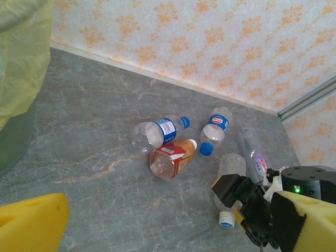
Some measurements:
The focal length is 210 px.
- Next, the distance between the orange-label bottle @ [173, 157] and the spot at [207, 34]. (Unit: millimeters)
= 345
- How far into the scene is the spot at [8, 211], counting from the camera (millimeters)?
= 74
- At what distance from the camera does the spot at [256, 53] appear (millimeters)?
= 598
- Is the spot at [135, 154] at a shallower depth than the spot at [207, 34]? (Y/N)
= Y.
